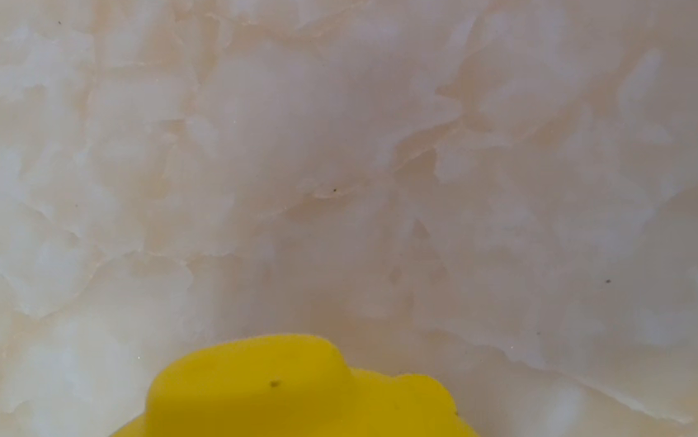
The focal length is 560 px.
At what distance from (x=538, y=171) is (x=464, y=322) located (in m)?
0.047

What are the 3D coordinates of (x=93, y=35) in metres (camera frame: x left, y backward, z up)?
(0.093, -0.191, 0.061)

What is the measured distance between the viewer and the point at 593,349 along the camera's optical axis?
0.163m

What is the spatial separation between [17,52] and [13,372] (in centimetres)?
10.8

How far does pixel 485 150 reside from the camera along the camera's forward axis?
6.84 inches

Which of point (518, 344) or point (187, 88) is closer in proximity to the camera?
point (518, 344)

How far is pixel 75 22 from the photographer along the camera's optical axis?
193mm

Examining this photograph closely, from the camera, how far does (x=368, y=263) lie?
17.2 cm

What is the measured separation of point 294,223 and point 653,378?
0.108 meters

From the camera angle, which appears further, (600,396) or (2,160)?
(2,160)

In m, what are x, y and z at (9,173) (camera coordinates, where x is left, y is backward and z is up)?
(0.123, -0.187, 0.015)

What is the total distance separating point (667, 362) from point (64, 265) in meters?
0.185

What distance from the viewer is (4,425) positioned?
174 mm

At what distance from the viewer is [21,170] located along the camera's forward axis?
18.6 centimetres

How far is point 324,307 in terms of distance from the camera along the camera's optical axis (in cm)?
17.2

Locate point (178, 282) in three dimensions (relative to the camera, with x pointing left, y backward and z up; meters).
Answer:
(0.057, -0.176, -0.020)

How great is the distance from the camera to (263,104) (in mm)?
182

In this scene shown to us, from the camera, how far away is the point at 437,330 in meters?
0.167

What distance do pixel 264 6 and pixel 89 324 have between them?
0.116 meters

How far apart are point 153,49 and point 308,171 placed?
0.069m
